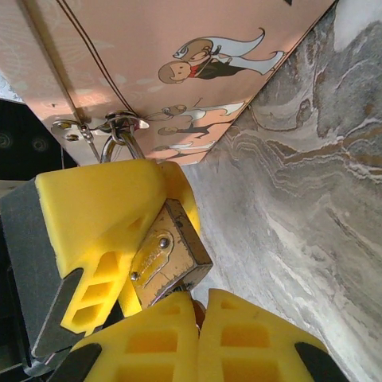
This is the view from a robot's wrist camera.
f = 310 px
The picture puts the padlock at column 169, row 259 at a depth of 4 in.
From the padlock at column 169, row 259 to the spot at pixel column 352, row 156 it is 2 in.
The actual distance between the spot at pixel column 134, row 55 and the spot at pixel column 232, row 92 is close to 2 in.
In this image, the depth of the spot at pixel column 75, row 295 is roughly 4 in.
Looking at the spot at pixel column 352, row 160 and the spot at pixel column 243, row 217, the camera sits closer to the spot at pixel column 352, row 160.
